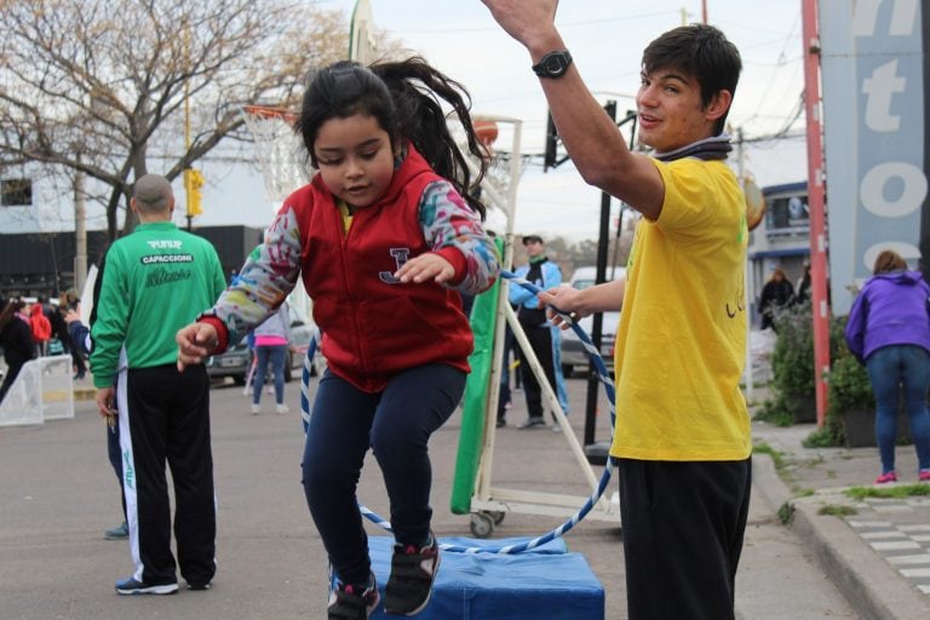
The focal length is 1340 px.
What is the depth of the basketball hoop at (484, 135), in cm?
917.2
